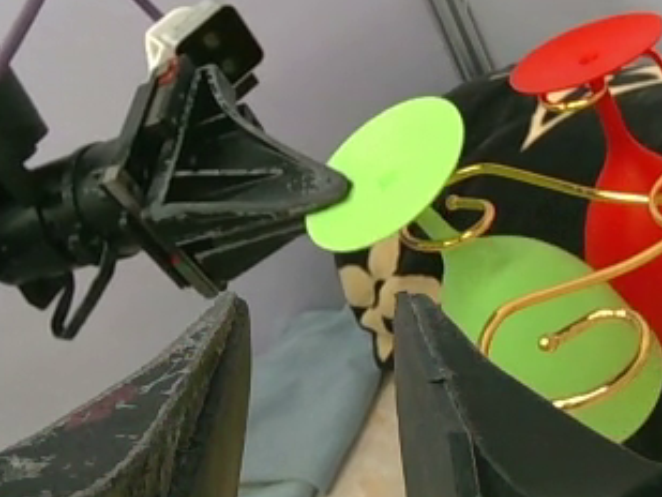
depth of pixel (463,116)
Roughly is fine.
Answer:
75 cm
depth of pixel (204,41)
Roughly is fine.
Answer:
43 cm
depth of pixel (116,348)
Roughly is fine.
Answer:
88 cm
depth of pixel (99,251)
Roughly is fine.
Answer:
39 cm
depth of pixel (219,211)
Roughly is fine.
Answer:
34 cm
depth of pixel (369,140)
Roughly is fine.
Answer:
35 cm
